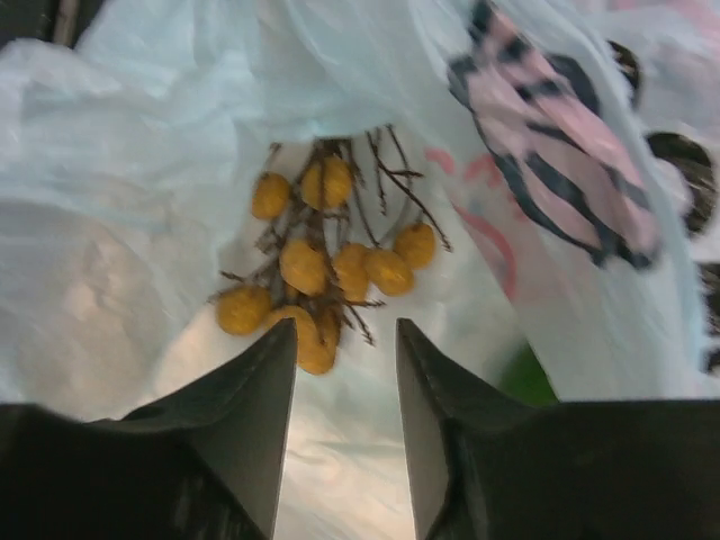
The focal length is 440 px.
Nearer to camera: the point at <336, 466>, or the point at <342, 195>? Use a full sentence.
The nearer to the camera, of the point at <336, 466> and the point at <342, 195>, is the point at <342, 195>.
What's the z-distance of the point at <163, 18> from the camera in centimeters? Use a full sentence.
The estimated depth of the point at <163, 18> from the camera is 20.9 cm.
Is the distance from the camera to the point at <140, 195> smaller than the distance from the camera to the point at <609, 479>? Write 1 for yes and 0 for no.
0
